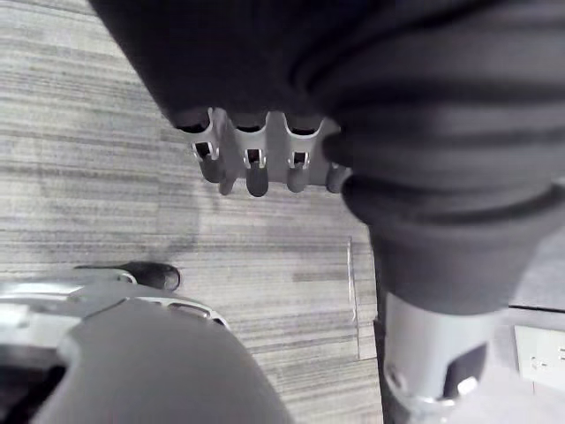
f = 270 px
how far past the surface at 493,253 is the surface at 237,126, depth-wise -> 7.9 centimetres.
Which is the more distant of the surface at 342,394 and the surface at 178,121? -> The surface at 342,394.
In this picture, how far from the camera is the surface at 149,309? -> 13.7 centimetres.
